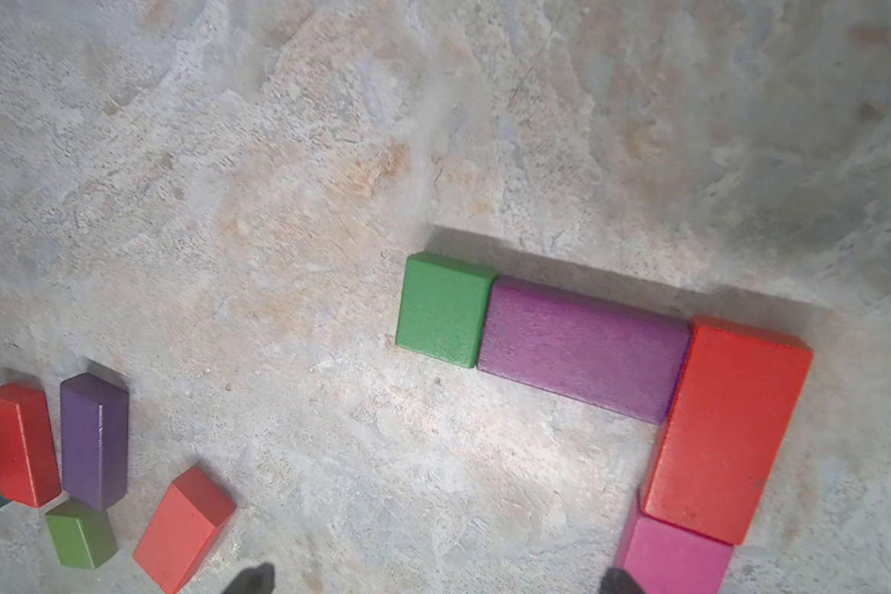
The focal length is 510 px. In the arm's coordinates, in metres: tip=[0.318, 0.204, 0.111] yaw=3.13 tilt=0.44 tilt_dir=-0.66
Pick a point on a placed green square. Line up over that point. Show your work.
Placed green square: pixel (445, 306)
Where the gripper would land: (531, 387)
Offset right in the picture: about -0.027 m
Offset up in the picture: about 0.029 m
Picture right, in the arm's axes = (cos(yaw), sin(yaw)) = (cos(3.13), sin(3.13)) = (-1.000, 0.012)
Picture up, in the arm's axes = (-sin(yaw), cos(yaw)) = (-0.012, -1.000)
Move = offset right * picture right + offset up * picture up = -0.027 * (-1.000, 0.012) + 0.029 * (-0.012, -1.000) = (0.027, -0.029) m
Goal = tip + move = (0.318, 0.204) + (0.027, -0.029) = (0.345, 0.175) m
Length of the move = sqrt(0.027^2 + (-0.029)^2) = 0.040 m
Lined up before the move (within 0.02 m)? 0.040 >= 0.02, so no
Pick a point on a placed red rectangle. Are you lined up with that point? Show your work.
Placed red rectangle: pixel (727, 428)
Where the gripper would land: (531, 387)
Offset right in the picture: about 0.061 m
Offset up in the picture: about 0.002 m
Picture right, in the arm's axes = (cos(yaw), sin(yaw)) = (cos(3.13), sin(3.13)) = (-1.000, 0.012)
Picture up, in the arm's axes = (-sin(yaw), cos(yaw)) = (-0.012, -1.000)
Move = offset right * picture right + offset up * picture up = 0.061 * (-1.000, 0.012) + 0.002 * (-0.012, -1.000) = (-0.061, -0.001) m
Goal = tip + move = (0.318, 0.204) + (-0.061, -0.001) = (0.257, 0.203) m
Length of the move = sqrt((-0.061)^2 + (-0.001)^2) = 0.061 m
Lined up (within 0.02 m)? 0.061 >= 0.02, so no
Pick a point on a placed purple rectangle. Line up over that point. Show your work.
Placed purple rectangle: pixel (582, 348)
Where the gripper would land: (531, 387)
Offset right in the picture: about 0.018 m
Offset up in the picture: about 0.020 m
Picture right, in the arm's axes = (cos(yaw), sin(yaw)) = (cos(3.13), sin(3.13)) = (-1.000, 0.012)
Picture up, in the arm's axes = (-sin(yaw), cos(yaw)) = (-0.012, -1.000)
Move = offset right * picture right + offset up * picture up = 0.018 * (-1.000, 0.012) + 0.020 * (-0.012, -1.000) = (-0.018, -0.020) m
Goal = tip + move = (0.318, 0.204) + (-0.018, -0.020) = (0.300, 0.184) m
Length of the move = sqrt((-0.018)^2 + (-0.020)^2) = 0.027 m
Lined up before the move (within 0.02 m)? 0.027 >= 0.02, so no
